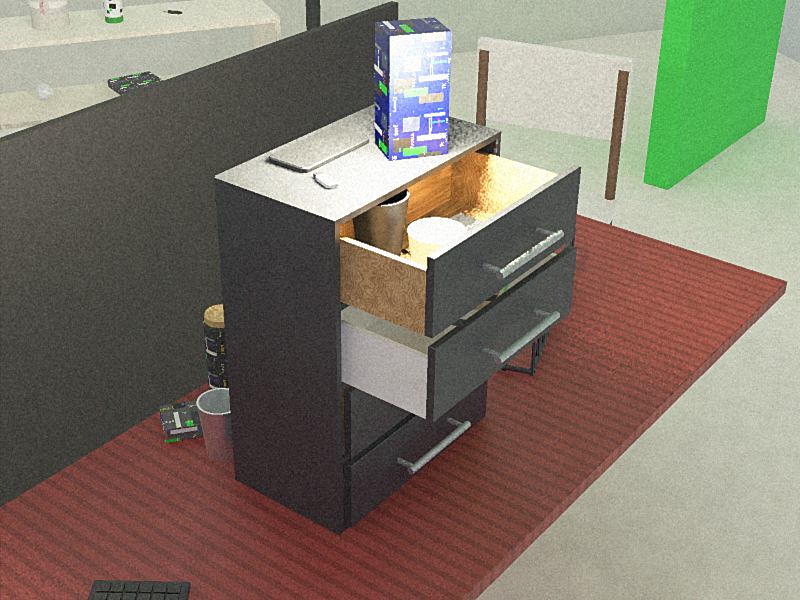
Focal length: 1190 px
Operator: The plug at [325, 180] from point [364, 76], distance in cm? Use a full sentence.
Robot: The actual distance between the plug at [325, 180] and point [364, 76] is close to 123 cm.
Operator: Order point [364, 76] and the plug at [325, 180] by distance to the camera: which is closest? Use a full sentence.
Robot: Looking at point [364, 76] and the plug at [325, 180], the camera sits closer to the plug at [325, 180].
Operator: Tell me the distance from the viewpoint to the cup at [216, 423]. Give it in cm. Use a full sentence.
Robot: The distance between the camera and the cup at [216, 423] comes out to 180 cm.
